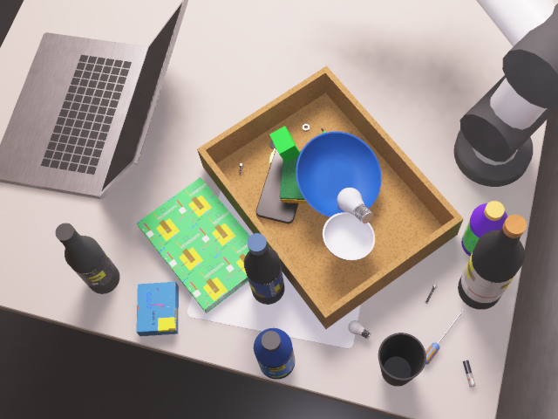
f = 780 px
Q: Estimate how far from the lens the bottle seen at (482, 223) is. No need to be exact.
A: around 1.3 m
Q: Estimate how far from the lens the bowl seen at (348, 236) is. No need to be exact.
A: around 1.4 m
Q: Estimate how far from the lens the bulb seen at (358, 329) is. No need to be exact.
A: around 1.3 m
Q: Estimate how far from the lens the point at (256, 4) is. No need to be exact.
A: around 1.7 m
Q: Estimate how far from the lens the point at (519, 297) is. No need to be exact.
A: around 2.2 m
